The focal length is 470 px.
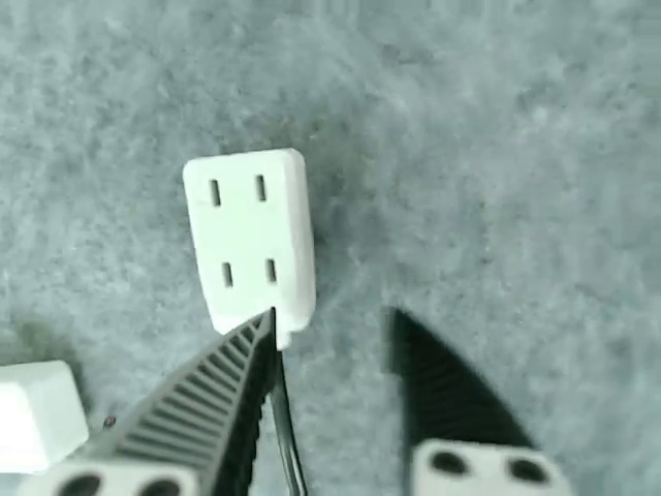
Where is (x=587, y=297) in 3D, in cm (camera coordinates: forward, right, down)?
(13.3, 7.5, 1.5)

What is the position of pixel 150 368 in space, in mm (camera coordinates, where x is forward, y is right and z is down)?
(155, -56, 41)

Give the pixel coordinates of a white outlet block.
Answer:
(254, 237)

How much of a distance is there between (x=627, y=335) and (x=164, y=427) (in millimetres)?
126

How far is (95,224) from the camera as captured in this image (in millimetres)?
147

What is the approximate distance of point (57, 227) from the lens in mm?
149

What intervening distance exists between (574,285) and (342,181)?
0.072 meters

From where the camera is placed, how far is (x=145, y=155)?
139 mm

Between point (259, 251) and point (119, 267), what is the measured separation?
5.1 cm

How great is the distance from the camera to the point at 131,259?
0.148 metres

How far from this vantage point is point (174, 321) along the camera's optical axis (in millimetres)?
151

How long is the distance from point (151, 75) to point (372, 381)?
0.365 ft

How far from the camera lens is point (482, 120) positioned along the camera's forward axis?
0.412 ft

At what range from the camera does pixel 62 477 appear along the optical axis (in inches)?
2.82

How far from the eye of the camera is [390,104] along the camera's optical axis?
0.418ft
